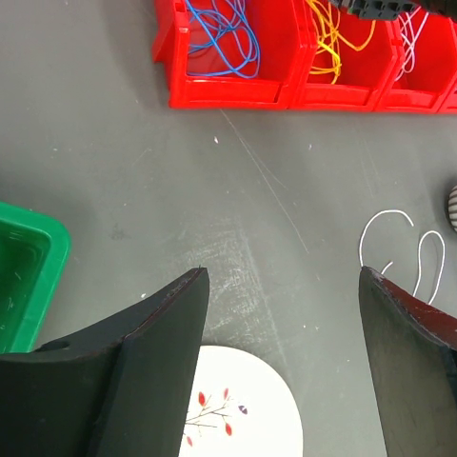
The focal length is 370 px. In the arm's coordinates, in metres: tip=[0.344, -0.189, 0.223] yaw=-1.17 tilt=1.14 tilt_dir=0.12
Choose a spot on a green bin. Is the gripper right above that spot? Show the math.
Green bin: at (19, 247)
Spot straight below the gripper: (162, 288)
Offset right in the image ≈ -0.105 m
Offset up in the image ≈ 0.026 m
Image right, in the arm's axes = (cos(yaw), sin(yaw)) = (cos(-1.17), sin(-1.17)) = (0.390, -0.921)
Image up, in the arm's axes = (-sin(yaw), cos(yaw)) = (0.921, 0.390)
Move = offset right * image right + offset up * image up = -0.105 * (0.390, -0.921) + 0.026 * (0.921, 0.390) = (-0.017, 0.107) m
Target = tip + move = (0.344, -0.189) + (-0.017, 0.107) = (0.327, -0.082) m
Distance to move = sqrt((-0.017)^2 + 0.107^2) = 0.108 m
Lined up (within 0.02 m)? 0.108 >= 0.02, so no
